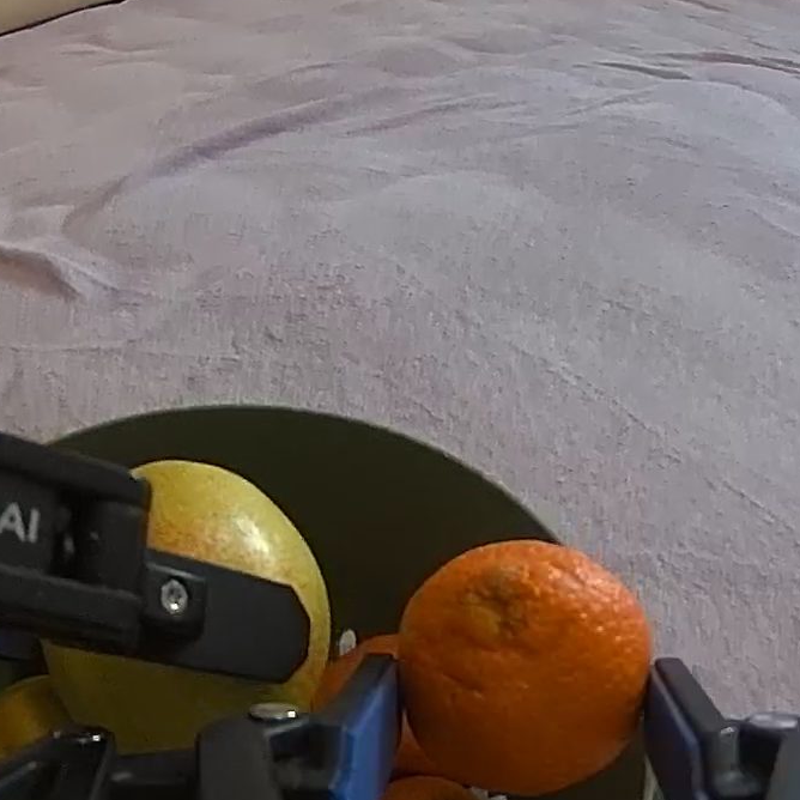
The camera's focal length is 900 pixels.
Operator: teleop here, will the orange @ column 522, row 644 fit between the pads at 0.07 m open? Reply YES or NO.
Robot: YES.
